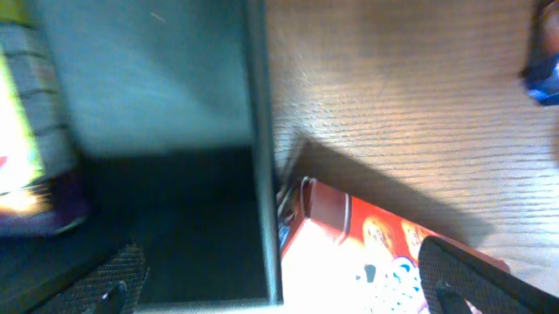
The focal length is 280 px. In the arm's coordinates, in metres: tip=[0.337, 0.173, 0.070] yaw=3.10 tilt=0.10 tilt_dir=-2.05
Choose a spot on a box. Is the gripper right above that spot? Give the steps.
Box: pixel (352, 244)
Where the gripper would land: (271, 170)
Offset right in the picture ≈ 0.039 m
Offset up in the picture ≈ -0.022 m
Picture right, in the arm's axes = (cos(yaw), sin(yaw)) = (cos(3.10), sin(3.10)) = (-0.999, 0.042)
Picture up, in the arm's axes = (-sin(yaw), cos(yaw)) = (-0.042, -0.999)
Move = offset right × picture right + offset up × picture up = 0.039 × (-0.999, 0.042) + (-0.022) × (-0.042, -0.999) = (-0.038, 0.024) m
Target = tip + move = (0.337, 0.173) + (-0.038, 0.024) = (0.299, 0.197) m
Length of the move = √((-0.038)² + 0.024²) = 0.045 m
Lined up (within 0.02 m)? 0.045 ≥ 0.02, so no
